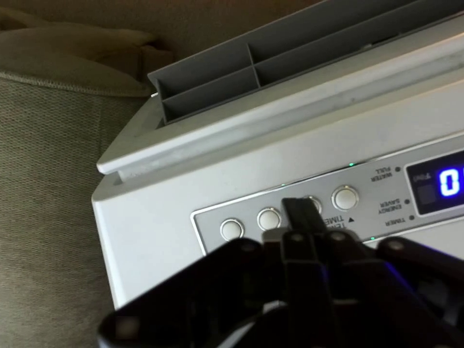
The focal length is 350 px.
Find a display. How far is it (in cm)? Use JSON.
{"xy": [449, 179], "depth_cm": 20.4}
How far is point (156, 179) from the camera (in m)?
0.24
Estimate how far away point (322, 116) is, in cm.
22.0
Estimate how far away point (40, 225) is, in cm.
41.2
